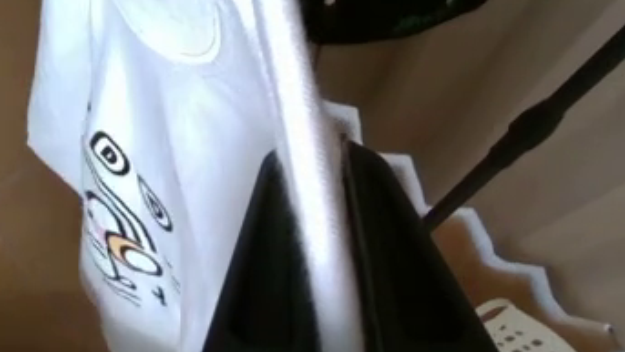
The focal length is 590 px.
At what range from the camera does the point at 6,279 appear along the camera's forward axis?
1104 mm

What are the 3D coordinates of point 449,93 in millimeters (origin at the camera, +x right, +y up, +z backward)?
(299, 180, -1314)

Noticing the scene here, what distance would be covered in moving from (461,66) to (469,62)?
0.03m

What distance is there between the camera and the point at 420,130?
148.4 cm

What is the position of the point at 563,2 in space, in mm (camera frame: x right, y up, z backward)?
(388, 268, -932)

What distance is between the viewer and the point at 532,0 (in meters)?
0.99

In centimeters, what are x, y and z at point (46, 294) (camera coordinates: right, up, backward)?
(-52.2, -23.2, -111.6)

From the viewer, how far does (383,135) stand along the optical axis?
5.443 ft

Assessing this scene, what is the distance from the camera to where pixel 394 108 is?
1.55m

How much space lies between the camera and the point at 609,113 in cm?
97.2

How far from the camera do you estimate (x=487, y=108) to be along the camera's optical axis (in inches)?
47.86

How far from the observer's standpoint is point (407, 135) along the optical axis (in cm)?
154.7

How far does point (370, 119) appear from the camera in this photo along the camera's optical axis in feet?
5.53

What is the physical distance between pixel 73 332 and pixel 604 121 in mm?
1023
